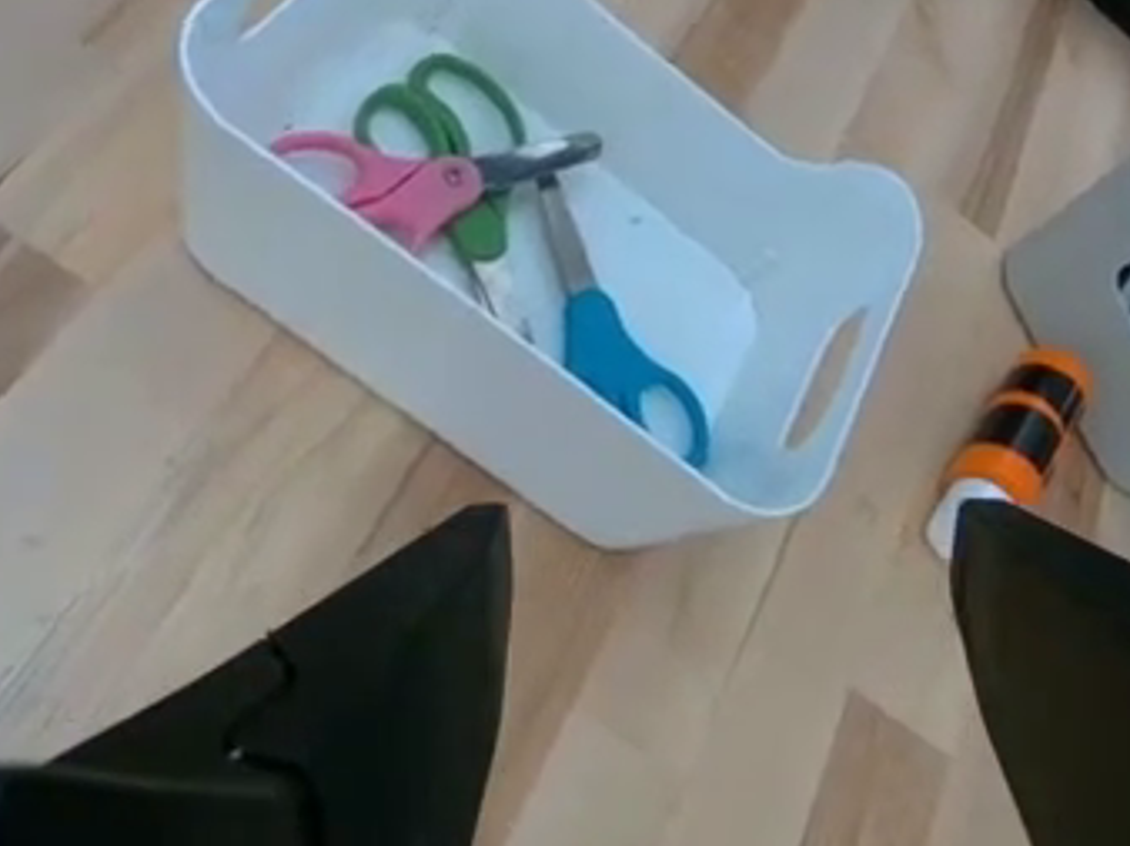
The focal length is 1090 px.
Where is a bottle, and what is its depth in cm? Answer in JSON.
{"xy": [1004, 459], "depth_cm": 40.1}
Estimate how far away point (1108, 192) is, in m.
0.433
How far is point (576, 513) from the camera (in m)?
0.325
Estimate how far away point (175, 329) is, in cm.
30.3
